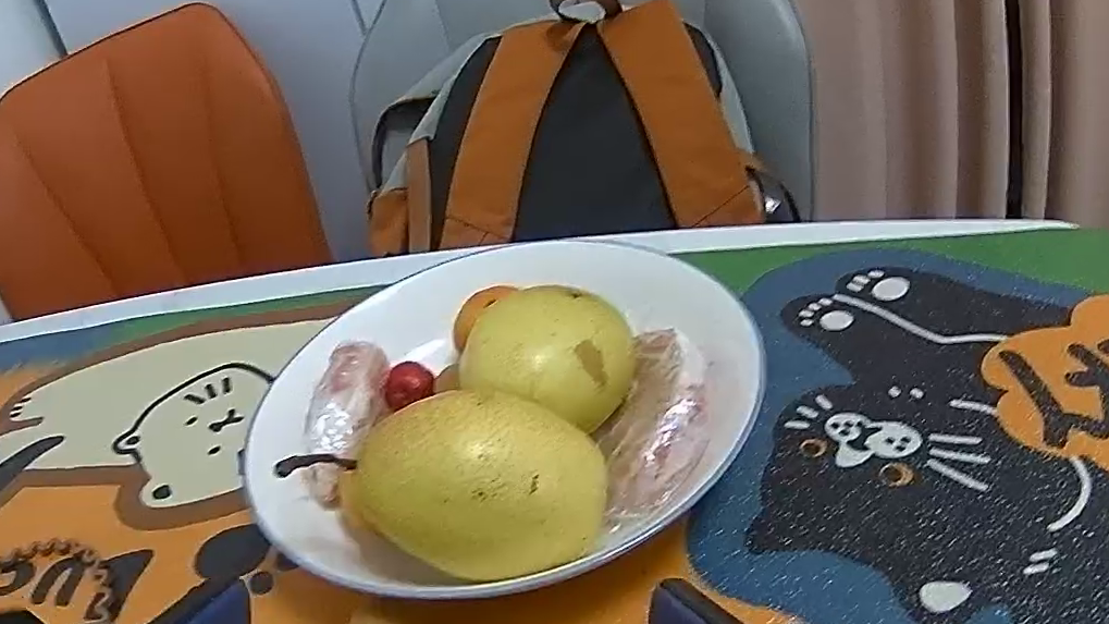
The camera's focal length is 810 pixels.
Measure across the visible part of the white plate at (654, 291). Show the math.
Actual size ≈ 20.6 cm
Opposite edges: (253, 515), (756, 326)
Size in the image = √((756 - 253)² + (515 - 326)²) = 537 px
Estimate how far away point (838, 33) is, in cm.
124.8
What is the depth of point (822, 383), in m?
0.32
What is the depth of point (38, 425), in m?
0.49
